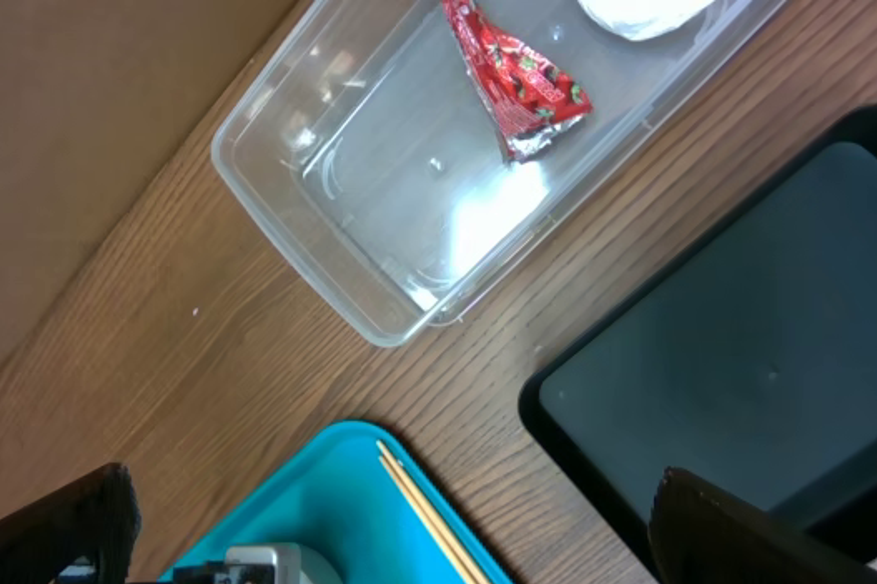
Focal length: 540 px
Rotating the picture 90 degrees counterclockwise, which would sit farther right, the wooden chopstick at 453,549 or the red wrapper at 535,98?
the wooden chopstick

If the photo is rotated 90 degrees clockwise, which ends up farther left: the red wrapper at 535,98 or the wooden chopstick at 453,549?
the wooden chopstick

